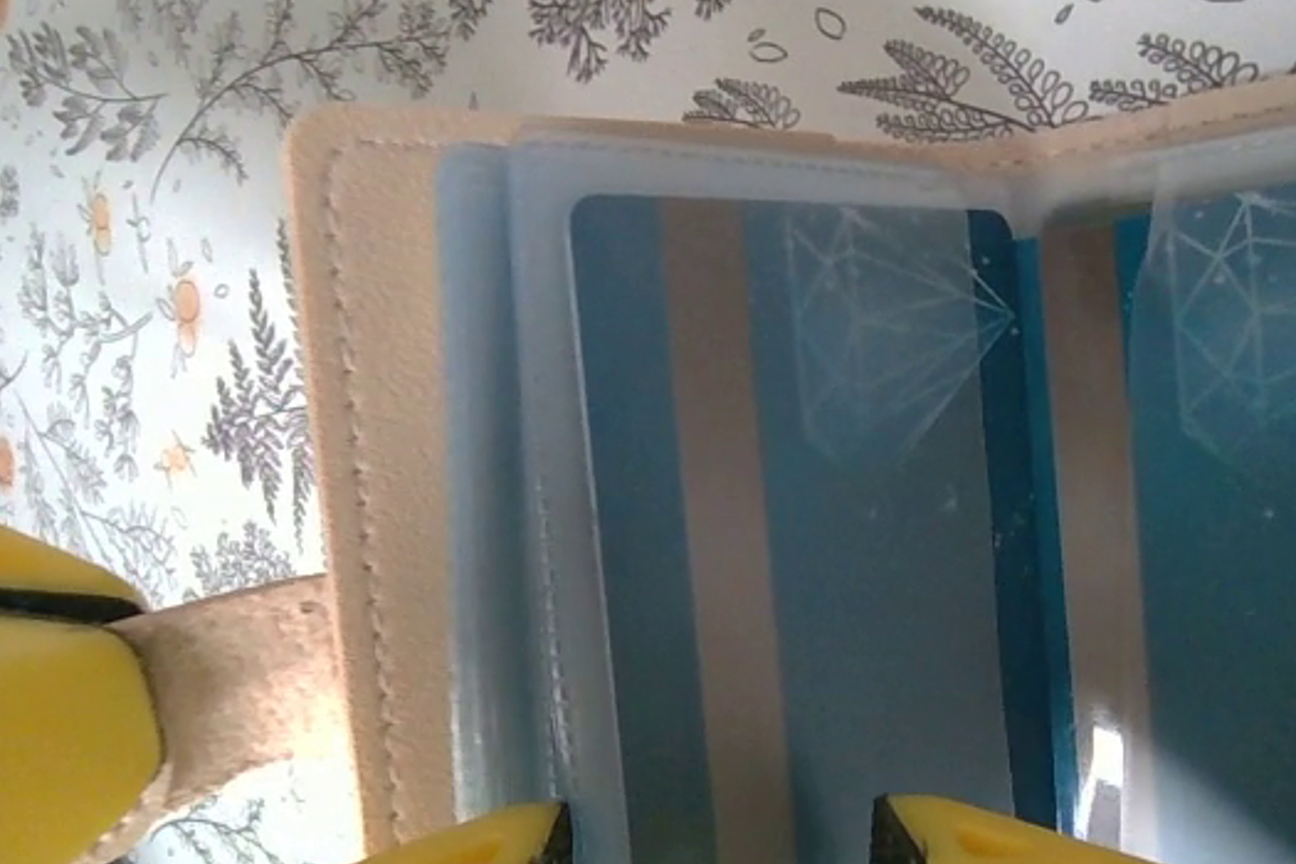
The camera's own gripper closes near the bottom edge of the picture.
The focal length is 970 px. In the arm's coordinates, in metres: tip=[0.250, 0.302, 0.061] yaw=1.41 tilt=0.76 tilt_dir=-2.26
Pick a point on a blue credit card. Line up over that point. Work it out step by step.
Blue credit card: pixel (783, 578)
Going straight down, the gripper lands at: (733, 839)
Gap right in the image ≈ 0.000 m
Gap up in the image ≈ 0.025 m
Image right, in the arm's axes = (cos(yaw), sin(yaw)) = (cos(1.41), sin(1.41)) = (0.160, 0.987)
Image up, in the arm's axes = (-sin(yaw), cos(yaw)) = (-0.987, 0.160)
Move = gap right × image right + gap up × image up = 0.000 × (0.160, 0.987) + 0.025 × (-0.987, 0.160) = (-0.025, 0.004) m
New position = tip + move = (0.250, 0.302) + (-0.025, 0.004) = (0.225, 0.306) m
Length of the move = √((-0.025)² + 0.004²) = 0.025 m
Lined up already (within 0.02 m)? 0.025 ≥ 0.02, so no
